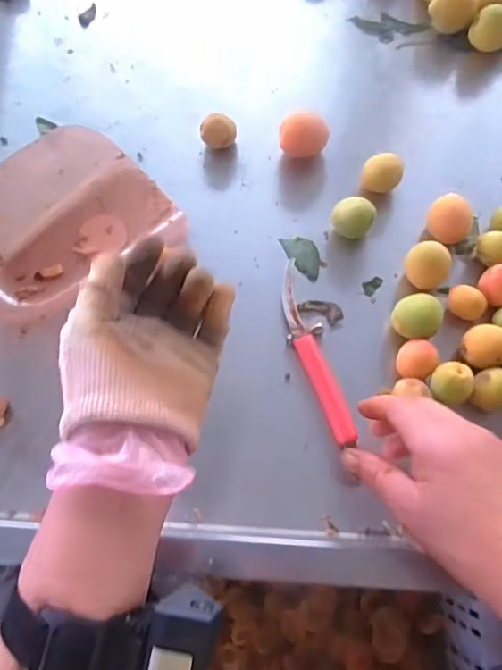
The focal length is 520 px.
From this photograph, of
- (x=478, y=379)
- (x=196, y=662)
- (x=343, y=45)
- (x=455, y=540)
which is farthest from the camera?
(x=343, y=45)

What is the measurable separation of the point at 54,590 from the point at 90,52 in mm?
542

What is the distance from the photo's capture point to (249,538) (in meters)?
0.39

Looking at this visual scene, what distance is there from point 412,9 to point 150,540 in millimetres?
612

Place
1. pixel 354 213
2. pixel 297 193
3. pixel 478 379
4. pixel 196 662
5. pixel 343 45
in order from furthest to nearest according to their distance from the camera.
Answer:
1. pixel 343 45
2. pixel 297 193
3. pixel 354 213
4. pixel 478 379
5. pixel 196 662

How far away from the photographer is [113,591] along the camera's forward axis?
0.839 feet

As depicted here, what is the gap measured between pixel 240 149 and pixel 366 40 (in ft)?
0.64

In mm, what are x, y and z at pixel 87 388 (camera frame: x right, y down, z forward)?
(-83, 27, 263)

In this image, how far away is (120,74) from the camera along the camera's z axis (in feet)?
1.83

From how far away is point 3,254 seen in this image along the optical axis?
0.48 meters

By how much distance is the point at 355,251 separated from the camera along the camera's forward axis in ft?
1.62

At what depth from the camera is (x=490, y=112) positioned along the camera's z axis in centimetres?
54.4

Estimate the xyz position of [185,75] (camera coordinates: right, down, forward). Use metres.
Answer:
(-0.072, -0.283, 0.565)

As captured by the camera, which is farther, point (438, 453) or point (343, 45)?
point (343, 45)

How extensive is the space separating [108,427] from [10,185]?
1.077 ft

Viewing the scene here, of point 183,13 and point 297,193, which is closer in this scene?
point 297,193

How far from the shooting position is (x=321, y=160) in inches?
20.42

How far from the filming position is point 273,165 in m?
0.52

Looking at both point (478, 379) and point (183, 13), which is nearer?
point (478, 379)

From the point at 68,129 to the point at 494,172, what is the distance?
424mm

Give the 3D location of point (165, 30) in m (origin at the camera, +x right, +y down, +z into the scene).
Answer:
(-0.096, -0.342, 0.583)

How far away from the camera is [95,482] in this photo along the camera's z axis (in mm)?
251

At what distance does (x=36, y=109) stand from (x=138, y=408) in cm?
42.5
